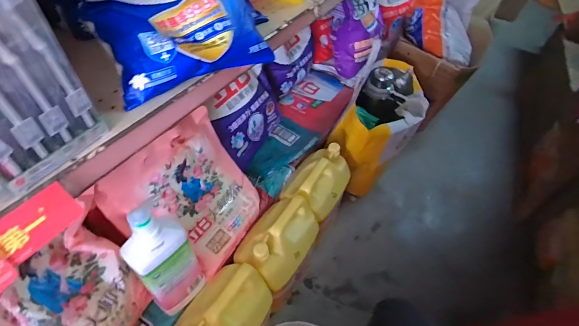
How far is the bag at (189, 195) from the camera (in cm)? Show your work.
Opposite edges: (123, 235), (230, 157)
Physical span ~ 28.2 cm
Span in the image = sqrt((230 - 123)**2 + (235 - 157)**2) = 132 px
Focal length ~ 330 px
Distance = focal length * physical span / span in the image = 330 * 28.2 / 132 = 70.5 cm
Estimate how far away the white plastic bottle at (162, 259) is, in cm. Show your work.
Opposite edges: (130, 212), (193, 297)
Physical span ~ 18.4 cm
Span in the image = sqrt((193 - 130)**2 + (297 - 212)**2) = 106 px
Distance = focal length * physical span / span in the image = 330 * 18.4 / 106 = 57.3 cm
